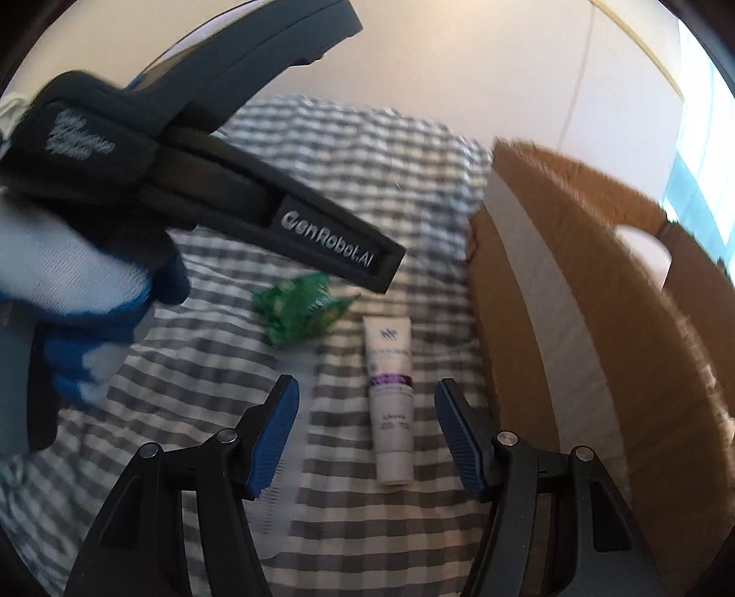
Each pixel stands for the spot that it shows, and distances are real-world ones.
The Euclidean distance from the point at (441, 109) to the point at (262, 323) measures 0.35 m.
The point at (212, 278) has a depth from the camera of 0.21 m.
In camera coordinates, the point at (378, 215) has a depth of 0.26 m.
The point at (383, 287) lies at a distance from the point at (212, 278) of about 0.18 m.
